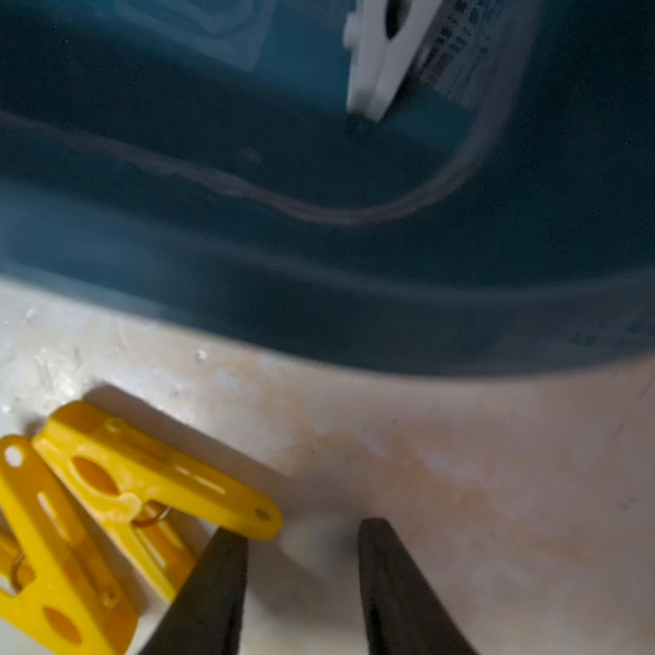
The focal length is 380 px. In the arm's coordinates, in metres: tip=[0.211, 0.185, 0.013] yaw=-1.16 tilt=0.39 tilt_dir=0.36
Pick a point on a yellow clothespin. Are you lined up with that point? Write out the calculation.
Yellow clothespin: pixel (58, 597)
Spot straight below the gripper: (297, 545)
Offset right in the picture: about -0.055 m
Offset up in the picture: about -0.004 m
Picture right, in the arm's axes = (cos(yaw), sin(yaw)) = (cos(-1.16), sin(-1.16)) = (0.399, -0.917)
Picture up, in the arm's axes = (-sin(yaw), cos(yaw)) = (0.917, 0.399)
Move = offset right * picture right + offset up * picture up = -0.055 * (0.399, -0.917) + (-0.004) * (0.917, 0.399) = (-0.026, 0.049) m
New position = tip + move = (0.211, 0.185) + (-0.026, 0.049) = (0.185, 0.234) m
Distance to move = sqrt((-0.026)^2 + 0.049^2) = 0.055 m
Lined up (within 0.02 m)? 0.055 >= 0.02, so no
